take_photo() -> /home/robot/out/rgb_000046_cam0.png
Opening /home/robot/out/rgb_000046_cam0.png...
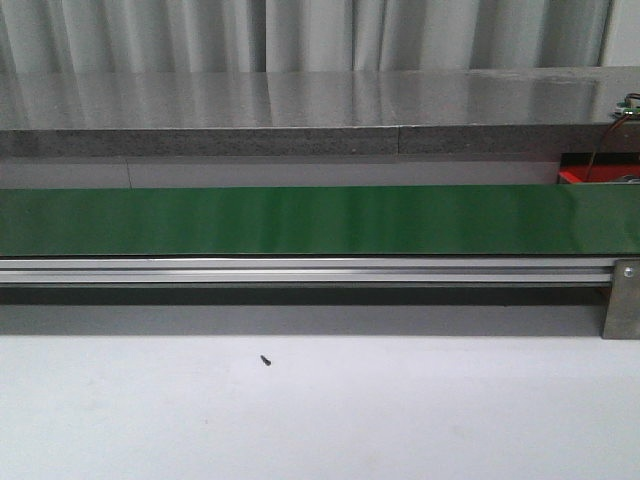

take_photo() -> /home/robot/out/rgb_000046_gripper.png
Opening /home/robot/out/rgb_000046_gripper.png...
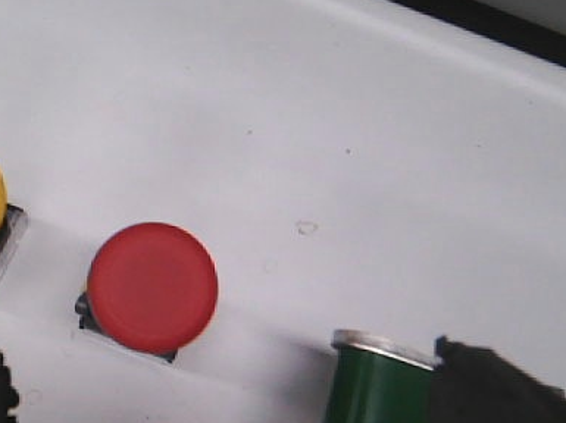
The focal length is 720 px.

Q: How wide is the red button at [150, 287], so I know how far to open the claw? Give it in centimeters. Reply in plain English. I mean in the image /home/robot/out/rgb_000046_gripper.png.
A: roughly 3.9 cm
